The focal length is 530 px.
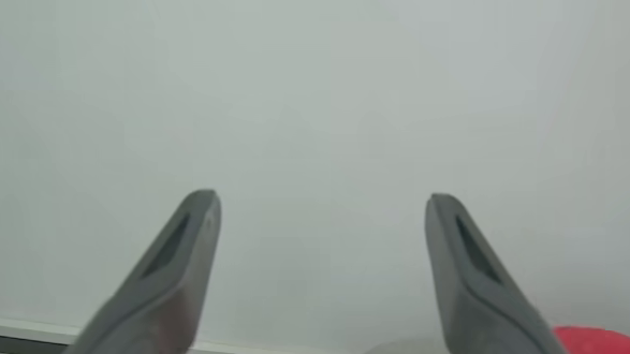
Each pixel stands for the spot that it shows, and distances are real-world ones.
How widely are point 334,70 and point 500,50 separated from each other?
0.607 ft

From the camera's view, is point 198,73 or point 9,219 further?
point 9,219

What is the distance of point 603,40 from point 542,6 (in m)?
0.078

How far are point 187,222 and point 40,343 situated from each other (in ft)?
2.854

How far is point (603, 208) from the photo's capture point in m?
0.640

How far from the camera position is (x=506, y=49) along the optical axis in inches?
22.30

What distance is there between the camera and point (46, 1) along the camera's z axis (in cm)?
59.1

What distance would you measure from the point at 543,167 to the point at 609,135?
0.081m

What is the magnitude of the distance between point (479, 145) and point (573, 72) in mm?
130

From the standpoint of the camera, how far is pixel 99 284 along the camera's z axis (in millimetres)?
766

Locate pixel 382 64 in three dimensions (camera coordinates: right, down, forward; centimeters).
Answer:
(7.5, -12.7, 58.8)

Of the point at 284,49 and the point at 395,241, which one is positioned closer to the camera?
the point at 284,49

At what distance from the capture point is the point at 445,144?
0.623 metres

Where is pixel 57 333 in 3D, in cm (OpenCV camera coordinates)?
(-39.2, 23.7, 79.9)

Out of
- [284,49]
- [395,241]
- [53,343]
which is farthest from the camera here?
[53,343]

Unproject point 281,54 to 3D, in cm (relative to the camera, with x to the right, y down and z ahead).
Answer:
(-3.9, -13.9, 59.4)

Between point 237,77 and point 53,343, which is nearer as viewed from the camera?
point 237,77

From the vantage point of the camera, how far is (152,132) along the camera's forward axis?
65.2cm

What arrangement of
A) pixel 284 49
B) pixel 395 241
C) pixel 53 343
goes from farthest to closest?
1. pixel 53 343
2. pixel 395 241
3. pixel 284 49

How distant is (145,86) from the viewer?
2.054ft

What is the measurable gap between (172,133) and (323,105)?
19.1 centimetres

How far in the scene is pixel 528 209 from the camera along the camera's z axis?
2.137 ft

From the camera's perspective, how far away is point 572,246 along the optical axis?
66.8cm
